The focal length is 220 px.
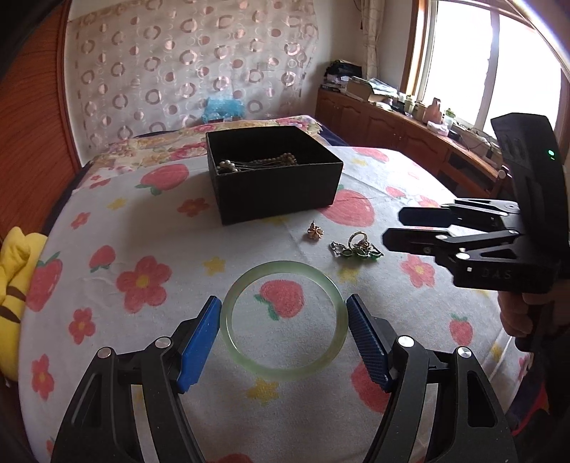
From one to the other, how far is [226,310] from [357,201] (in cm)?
21.1

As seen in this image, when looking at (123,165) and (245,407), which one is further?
(123,165)

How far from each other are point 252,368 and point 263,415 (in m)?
0.038

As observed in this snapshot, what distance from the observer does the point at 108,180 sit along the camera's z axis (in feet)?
0.863

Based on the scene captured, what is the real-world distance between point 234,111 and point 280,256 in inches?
77.33

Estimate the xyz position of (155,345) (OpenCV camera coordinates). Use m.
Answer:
(-0.047, 0.037, 0.063)

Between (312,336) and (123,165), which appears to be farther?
(123,165)

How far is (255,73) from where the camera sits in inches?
61.51

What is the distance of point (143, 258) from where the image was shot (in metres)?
0.173

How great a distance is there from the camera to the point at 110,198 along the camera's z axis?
23.0cm

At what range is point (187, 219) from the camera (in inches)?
8.35

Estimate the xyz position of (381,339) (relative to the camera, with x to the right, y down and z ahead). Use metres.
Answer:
(0.036, 0.036, 0.070)

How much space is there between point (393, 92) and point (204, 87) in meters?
1.629

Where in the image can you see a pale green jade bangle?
(249, 285)

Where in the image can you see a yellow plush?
(14, 264)

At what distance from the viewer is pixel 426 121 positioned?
119.7 cm

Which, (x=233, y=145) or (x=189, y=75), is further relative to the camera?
(x=189, y=75)

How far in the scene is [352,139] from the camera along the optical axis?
1699 millimetres

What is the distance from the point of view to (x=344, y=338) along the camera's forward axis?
4.29 inches

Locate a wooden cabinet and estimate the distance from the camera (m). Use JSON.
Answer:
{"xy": [410, 132], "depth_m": 1.151}
